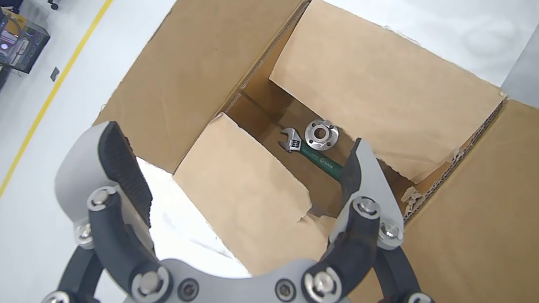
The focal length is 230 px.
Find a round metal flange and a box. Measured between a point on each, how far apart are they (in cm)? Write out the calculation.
Round metal flange: at (319, 133), depth ≈ 40.3 cm
Box: at (372, 95), depth ≈ 25.3 cm
Gap in the image plane ≈ 4.6 cm
Depth gap = 40.3 − 25.3 = 15.0 cm
Distance = √(gap in the image plane² + depth gap²) = √(4.6² + 15.0²) = 15.7 cm
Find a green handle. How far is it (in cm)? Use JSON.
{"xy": [309, 153], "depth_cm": 39.9}
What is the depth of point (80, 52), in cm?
187.0
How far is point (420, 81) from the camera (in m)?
0.23
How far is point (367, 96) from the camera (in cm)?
25.7
